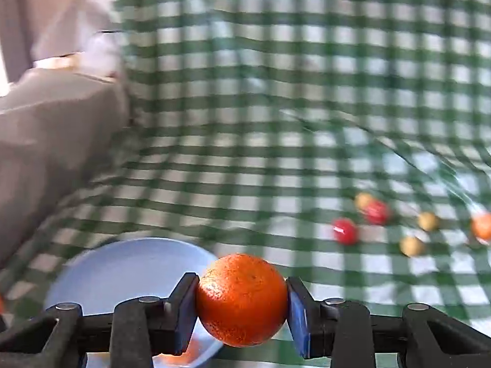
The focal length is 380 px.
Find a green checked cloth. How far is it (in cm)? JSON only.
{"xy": [303, 68], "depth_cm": 68.6}
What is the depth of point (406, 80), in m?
0.656
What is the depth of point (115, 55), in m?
0.695
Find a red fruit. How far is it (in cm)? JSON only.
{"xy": [346, 231], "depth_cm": 46.0}
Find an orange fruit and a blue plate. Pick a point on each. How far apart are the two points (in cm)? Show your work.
Orange fruit: pixel (242, 299), depth ≈ 12.0 cm
Blue plate: pixel (111, 274), depth ≈ 40.6 cm
Difference across the image ≈ 16.3 cm
Depth difference = 40.6 − 12.0 = 28.6 cm
Total distance = √(difference across the image² + depth difference²) = √(16.3² + 28.6²) = 32.9 cm
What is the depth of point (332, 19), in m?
0.648
